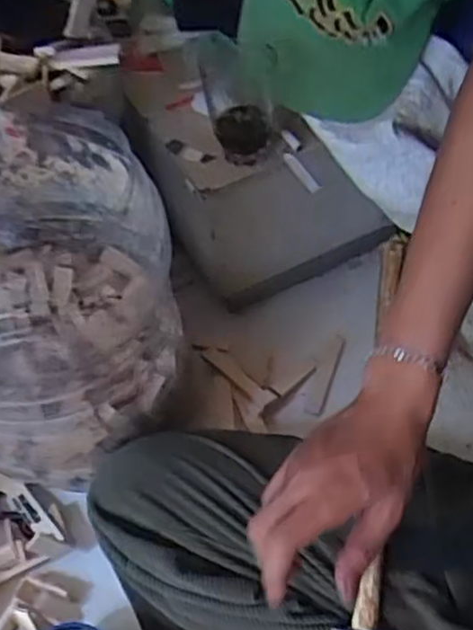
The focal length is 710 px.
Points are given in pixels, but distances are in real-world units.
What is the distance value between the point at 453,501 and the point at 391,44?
43.0cm

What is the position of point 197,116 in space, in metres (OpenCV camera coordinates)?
(-0.040, -0.207, 0.787)

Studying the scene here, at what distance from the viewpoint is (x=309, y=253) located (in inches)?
33.36

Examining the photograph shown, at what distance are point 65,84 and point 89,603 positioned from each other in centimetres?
49.2

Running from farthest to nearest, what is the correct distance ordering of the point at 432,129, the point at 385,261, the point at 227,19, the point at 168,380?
the point at 227,19, the point at 432,129, the point at 168,380, the point at 385,261

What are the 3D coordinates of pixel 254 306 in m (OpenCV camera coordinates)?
(0.024, -0.008, 0.892)

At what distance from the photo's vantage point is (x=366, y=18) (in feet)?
2.190

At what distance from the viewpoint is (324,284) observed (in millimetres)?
911

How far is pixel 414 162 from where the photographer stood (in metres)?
0.706

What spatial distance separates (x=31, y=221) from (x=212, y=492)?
343mm

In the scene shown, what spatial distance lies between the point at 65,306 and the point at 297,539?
392 millimetres

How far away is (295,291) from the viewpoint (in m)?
0.906

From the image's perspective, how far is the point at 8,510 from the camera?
0.711 m

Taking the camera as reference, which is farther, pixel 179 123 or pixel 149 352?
pixel 179 123

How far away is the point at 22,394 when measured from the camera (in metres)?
0.576

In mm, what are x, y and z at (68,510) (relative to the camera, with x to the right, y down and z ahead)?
(-171, 200, 709)

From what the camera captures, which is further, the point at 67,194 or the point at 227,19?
the point at 227,19

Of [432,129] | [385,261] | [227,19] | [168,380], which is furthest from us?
[227,19]

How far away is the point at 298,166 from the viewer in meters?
0.737

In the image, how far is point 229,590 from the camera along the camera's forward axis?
540 mm

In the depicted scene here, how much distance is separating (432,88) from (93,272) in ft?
1.245

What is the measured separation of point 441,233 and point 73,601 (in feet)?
1.548

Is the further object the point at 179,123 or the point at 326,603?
the point at 179,123
